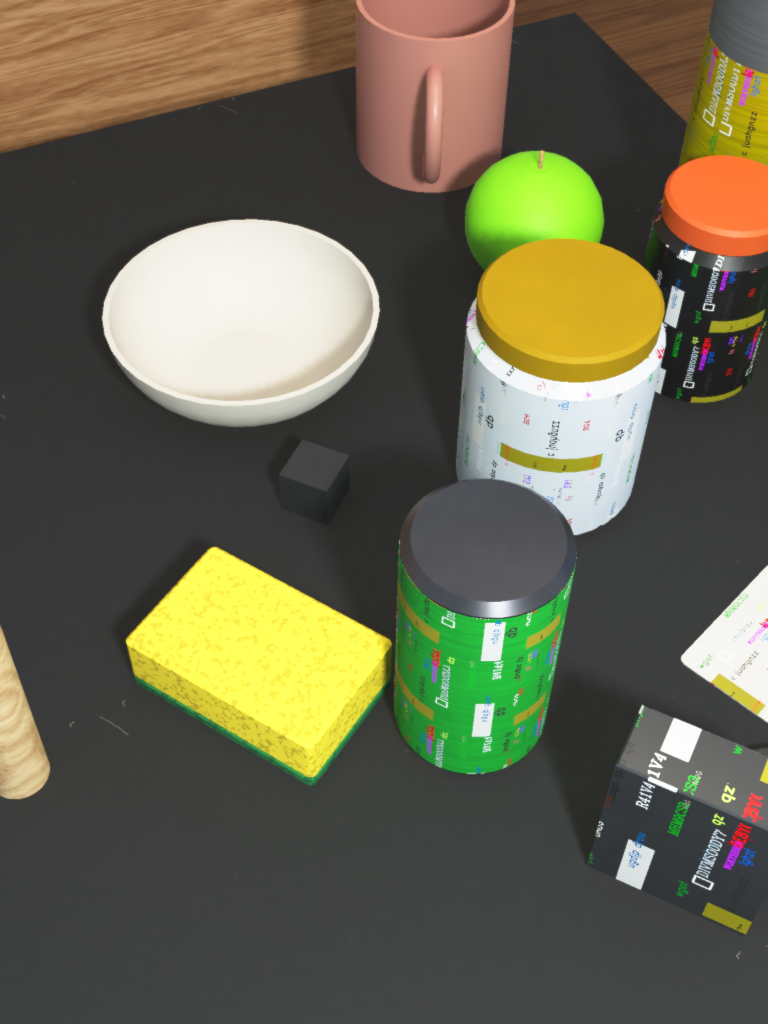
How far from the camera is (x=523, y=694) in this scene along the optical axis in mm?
535

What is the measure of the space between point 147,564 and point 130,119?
48.9cm

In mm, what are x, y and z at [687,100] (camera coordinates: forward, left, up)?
(2051, -455, 617)

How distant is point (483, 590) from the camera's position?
49.0cm

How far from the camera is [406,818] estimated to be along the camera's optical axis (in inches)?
22.30

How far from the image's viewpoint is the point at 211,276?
2.465 ft

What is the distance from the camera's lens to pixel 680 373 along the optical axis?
2.300ft

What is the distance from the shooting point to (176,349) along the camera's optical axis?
0.735 meters

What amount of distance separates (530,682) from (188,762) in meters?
0.154

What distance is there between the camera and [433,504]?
516 millimetres

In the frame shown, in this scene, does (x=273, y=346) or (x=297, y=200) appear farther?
(x=297, y=200)

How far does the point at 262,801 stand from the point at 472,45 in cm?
43.8

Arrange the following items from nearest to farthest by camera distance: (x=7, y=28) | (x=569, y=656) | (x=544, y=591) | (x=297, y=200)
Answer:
(x=544, y=591)
(x=569, y=656)
(x=297, y=200)
(x=7, y=28)

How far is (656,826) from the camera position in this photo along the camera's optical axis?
1.663ft

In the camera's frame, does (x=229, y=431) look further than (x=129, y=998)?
Yes

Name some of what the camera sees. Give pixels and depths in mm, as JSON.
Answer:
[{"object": "bowl", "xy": [241, 321], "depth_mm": 752}, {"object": "jar", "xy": [711, 276], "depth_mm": 650}]

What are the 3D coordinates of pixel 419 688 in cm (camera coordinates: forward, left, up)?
(54.2, -1.4, -7.0)

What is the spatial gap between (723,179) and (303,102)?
1.104 feet
